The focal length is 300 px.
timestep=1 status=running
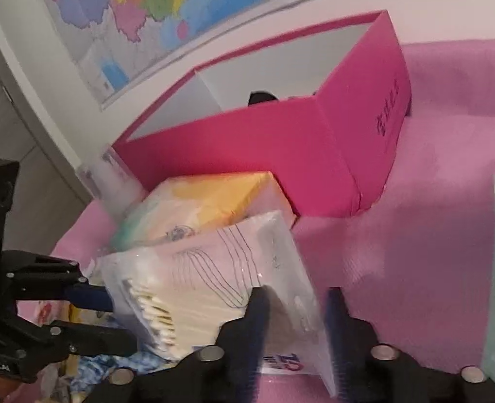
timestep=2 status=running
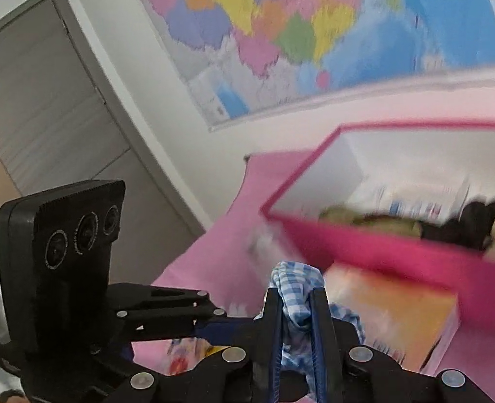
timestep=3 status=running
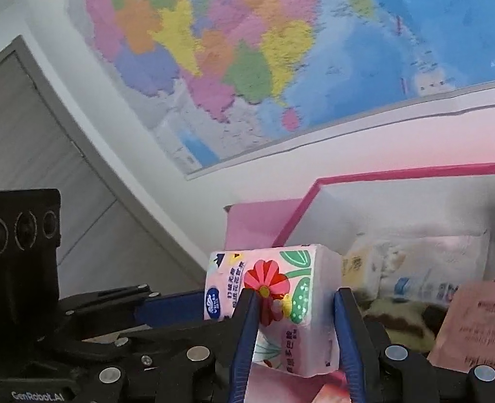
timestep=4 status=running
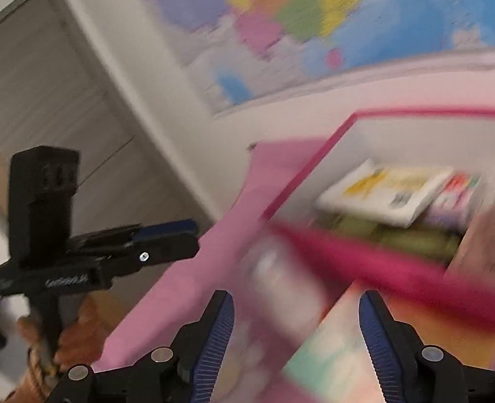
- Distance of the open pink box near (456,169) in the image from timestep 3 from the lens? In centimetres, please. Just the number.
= 18.7
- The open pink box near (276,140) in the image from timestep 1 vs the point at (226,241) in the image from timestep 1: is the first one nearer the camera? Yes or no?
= No
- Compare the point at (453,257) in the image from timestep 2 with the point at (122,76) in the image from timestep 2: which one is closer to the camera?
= point at (453,257) in the image from timestep 2
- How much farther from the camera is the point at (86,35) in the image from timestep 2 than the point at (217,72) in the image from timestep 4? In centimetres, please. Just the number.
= 60.3
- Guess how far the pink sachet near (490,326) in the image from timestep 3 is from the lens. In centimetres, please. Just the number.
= 12.1
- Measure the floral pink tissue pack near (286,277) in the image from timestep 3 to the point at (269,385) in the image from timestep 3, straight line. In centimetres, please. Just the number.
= 11.6
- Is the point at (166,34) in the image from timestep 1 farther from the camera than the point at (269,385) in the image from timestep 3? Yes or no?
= Yes
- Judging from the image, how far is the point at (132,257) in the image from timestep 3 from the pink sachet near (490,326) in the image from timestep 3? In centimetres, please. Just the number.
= 145.7
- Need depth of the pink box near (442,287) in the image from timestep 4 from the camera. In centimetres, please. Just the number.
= 13.2
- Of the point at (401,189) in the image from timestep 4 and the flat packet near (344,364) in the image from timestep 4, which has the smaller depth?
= flat packet near (344,364) in the image from timestep 4
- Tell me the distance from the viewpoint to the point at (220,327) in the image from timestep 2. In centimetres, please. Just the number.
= 16.3
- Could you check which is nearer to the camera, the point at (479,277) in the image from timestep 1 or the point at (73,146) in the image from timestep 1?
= point at (479,277) in the image from timestep 1
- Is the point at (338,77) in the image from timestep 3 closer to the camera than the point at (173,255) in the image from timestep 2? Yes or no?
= Yes
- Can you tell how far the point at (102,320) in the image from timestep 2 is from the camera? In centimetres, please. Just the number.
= 14.0
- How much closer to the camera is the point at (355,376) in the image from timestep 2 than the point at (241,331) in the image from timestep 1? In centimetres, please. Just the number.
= 2.2
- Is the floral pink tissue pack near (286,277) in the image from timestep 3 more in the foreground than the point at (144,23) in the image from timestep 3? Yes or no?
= Yes
